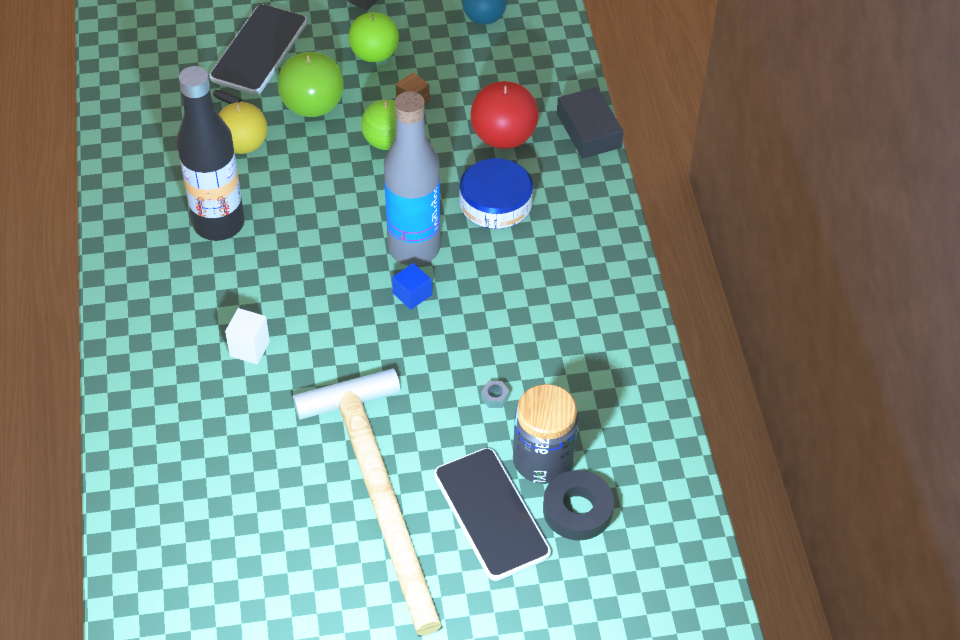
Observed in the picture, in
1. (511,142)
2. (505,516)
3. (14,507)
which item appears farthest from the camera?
(14,507)

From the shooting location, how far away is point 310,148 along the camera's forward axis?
1.977 metres

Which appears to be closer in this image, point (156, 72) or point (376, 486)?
point (376, 486)

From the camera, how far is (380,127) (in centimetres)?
193.6

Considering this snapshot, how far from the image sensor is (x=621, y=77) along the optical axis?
10.816ft

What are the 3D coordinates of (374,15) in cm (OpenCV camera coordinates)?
(-13.0, -37.5, 203.7)

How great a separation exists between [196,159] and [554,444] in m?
0.502

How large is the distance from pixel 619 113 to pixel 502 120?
134.6 centimetres

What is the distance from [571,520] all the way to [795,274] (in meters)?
0.998

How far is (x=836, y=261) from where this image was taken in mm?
2329

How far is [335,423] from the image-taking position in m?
1.741

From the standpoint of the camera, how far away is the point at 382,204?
192.5cm

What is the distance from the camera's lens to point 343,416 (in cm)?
172.5

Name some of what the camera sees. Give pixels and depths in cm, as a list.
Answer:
- block (247, 336): 175.1 cm

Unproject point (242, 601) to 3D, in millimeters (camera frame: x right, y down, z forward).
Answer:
(-231, 274, 1614)

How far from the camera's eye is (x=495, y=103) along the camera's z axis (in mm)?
1927

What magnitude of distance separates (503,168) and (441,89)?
182mm

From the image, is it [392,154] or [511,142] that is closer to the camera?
[392,154]
